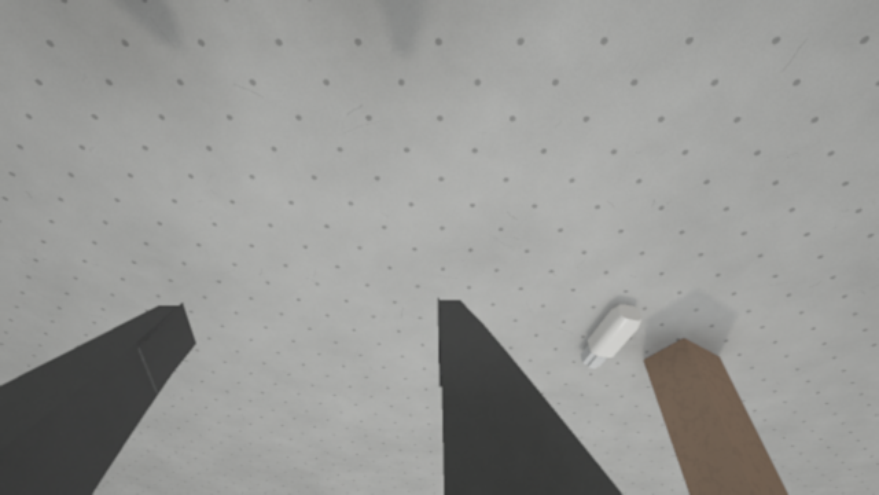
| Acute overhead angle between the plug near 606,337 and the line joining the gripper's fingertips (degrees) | 78 |
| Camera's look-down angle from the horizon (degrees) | 47 |
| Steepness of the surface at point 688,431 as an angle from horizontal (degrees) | 90 |
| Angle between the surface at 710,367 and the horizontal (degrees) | 90 |
